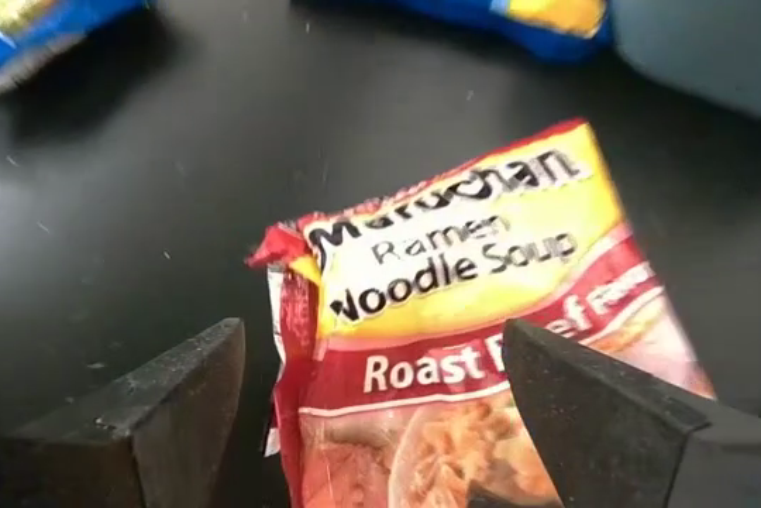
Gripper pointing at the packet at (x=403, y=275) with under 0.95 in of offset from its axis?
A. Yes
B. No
A
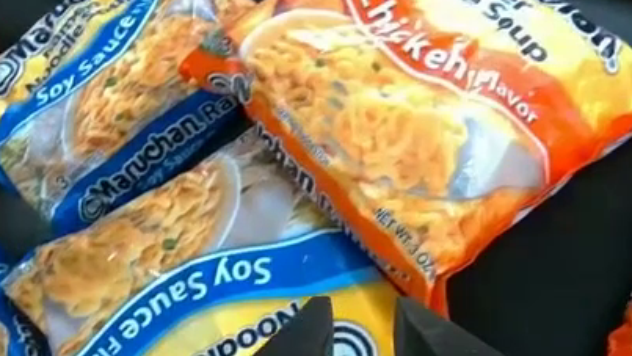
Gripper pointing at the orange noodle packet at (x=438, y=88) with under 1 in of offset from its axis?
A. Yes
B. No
B
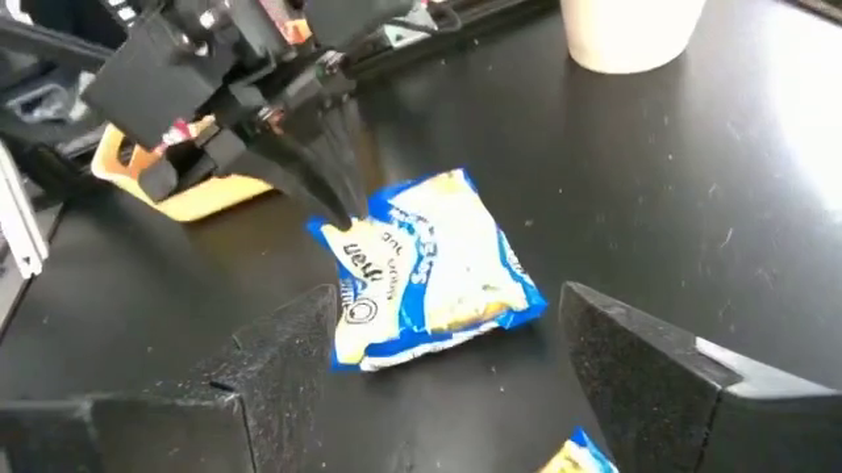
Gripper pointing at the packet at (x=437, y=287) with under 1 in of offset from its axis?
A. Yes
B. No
B
